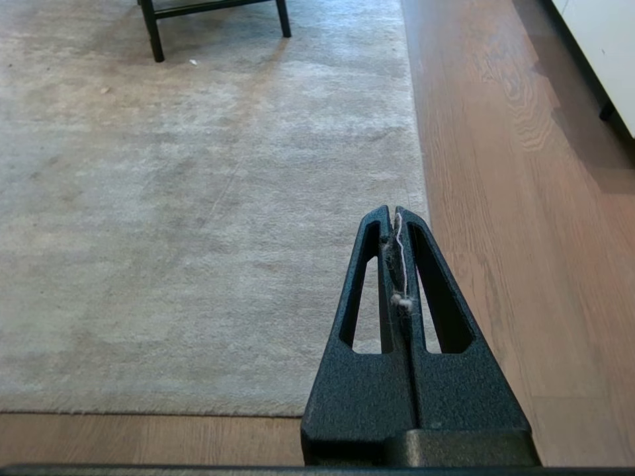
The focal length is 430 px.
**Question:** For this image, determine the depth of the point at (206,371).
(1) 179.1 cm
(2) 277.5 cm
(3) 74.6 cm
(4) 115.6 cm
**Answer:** 3

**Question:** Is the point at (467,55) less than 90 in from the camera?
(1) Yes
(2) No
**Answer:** 1

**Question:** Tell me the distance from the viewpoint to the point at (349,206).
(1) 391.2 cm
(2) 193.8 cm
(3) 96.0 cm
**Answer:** 3

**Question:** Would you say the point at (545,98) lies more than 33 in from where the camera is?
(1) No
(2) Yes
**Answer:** 2

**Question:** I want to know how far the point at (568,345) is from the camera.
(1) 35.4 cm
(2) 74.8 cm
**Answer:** 2

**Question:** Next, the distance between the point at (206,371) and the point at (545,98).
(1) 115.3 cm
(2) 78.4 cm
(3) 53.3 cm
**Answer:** 1

